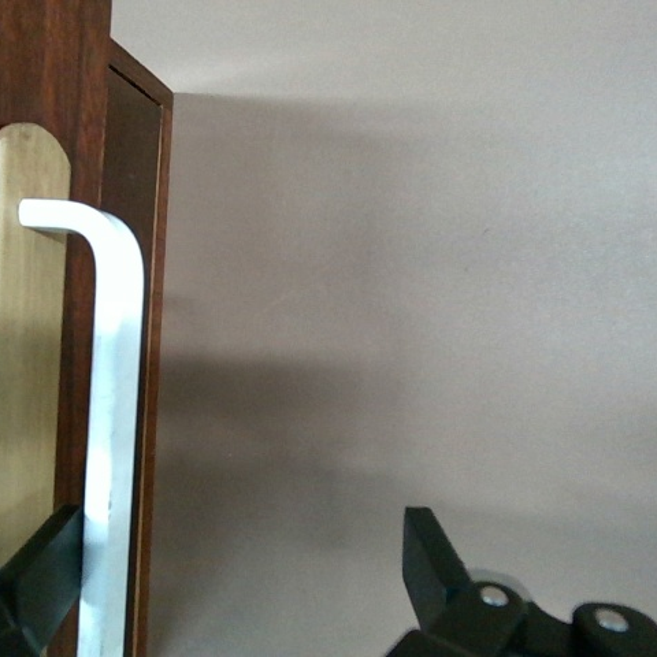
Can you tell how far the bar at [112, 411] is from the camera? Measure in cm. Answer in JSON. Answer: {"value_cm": 13.1}
